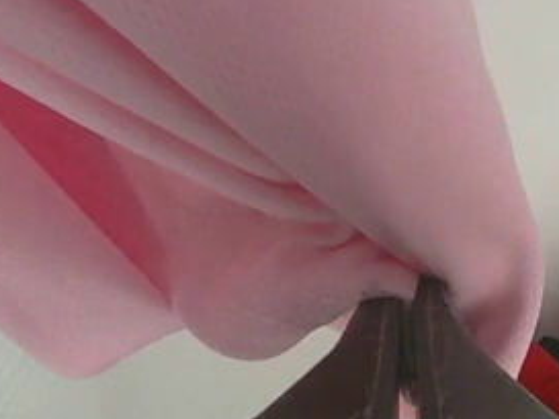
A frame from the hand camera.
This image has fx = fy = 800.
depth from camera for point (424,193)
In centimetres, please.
Looks like 13.3 centimetres.
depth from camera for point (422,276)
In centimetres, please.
13.7 centimetres.
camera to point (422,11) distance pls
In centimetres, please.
Point (422,11) sits about 12.7 centimetres away.
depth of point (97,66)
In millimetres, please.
I'd estimate 139 millimetres.
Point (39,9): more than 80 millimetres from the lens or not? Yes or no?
Yes.
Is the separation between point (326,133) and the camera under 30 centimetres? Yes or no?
Yes.
